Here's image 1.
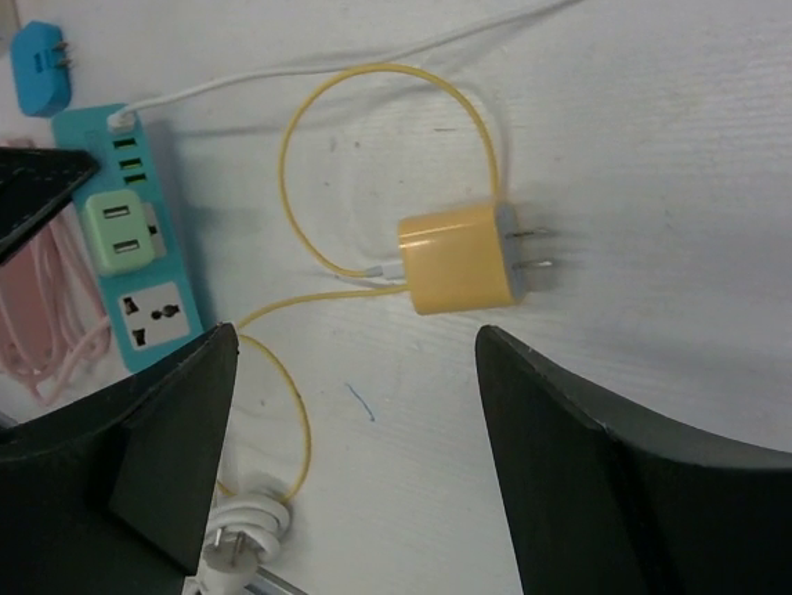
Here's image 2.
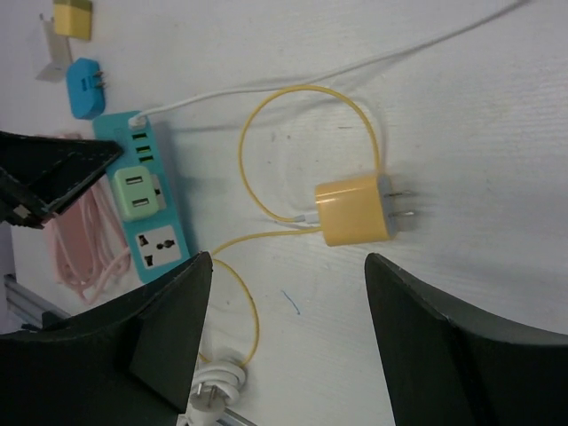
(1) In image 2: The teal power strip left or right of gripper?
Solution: Left.
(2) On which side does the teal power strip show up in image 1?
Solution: Left.
